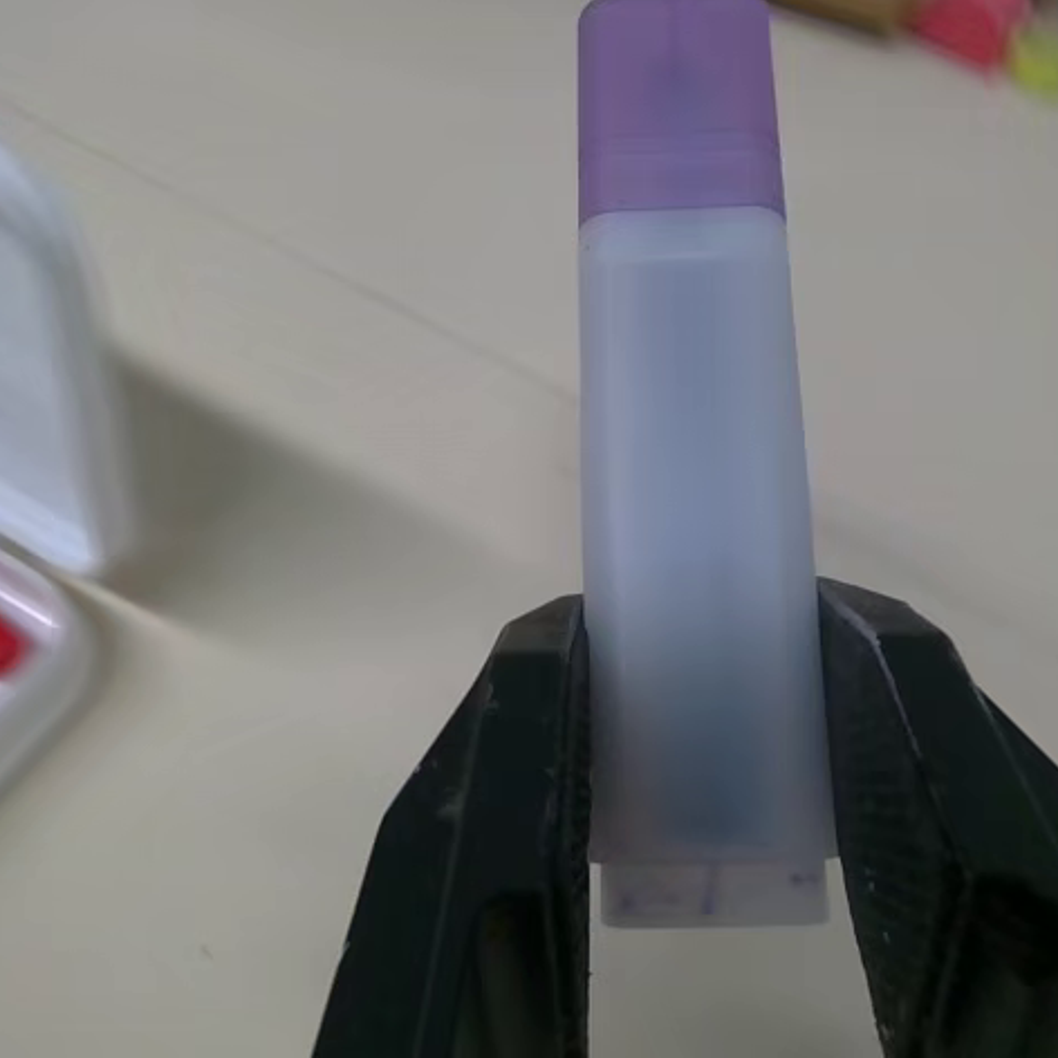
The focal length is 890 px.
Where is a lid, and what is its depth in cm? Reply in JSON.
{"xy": [678, 81], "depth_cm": 10.1}
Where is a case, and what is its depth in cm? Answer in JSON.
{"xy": [14, 440], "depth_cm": 17.3}
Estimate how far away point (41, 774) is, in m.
0.175
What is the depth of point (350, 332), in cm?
25.4
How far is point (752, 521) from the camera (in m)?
0.089
